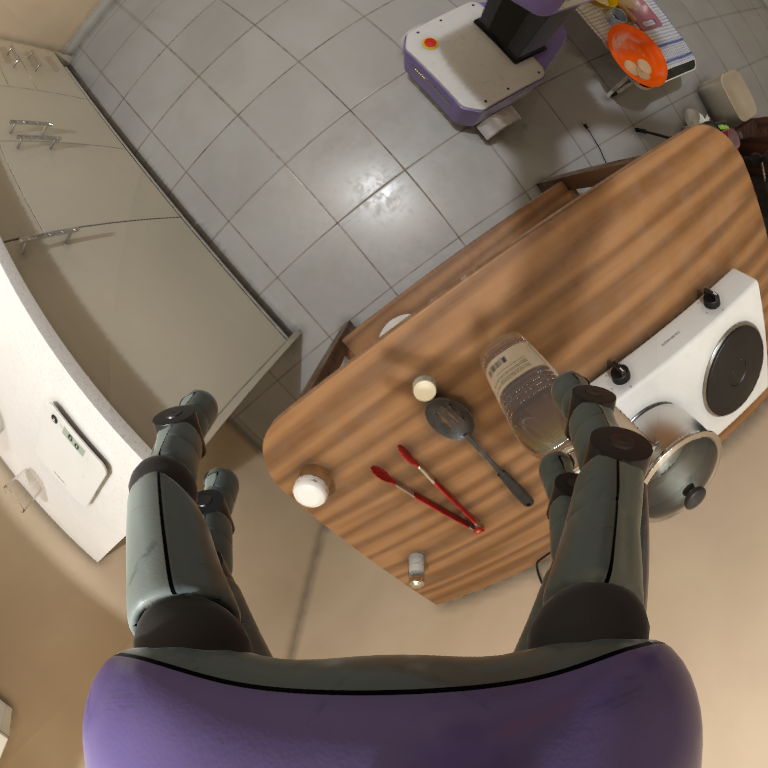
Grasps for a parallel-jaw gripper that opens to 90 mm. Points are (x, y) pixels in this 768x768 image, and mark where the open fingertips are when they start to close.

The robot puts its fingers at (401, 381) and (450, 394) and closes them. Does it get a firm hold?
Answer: No

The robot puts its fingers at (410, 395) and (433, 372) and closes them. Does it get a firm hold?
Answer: Yes

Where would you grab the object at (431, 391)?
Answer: [[406, 387], [442, 384]]

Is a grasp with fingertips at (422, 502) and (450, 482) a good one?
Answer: Yes

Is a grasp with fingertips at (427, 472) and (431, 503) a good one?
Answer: No

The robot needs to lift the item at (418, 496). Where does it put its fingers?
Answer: [[426, 508], [460, 486]]

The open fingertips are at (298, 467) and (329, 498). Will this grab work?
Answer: Yes

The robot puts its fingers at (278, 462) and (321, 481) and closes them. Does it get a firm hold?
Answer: No

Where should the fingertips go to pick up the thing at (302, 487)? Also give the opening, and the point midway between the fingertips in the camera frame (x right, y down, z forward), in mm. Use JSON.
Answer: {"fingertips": [[291, 477], [334, 492]], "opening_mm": 82, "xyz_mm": [-128, 182, 603]}

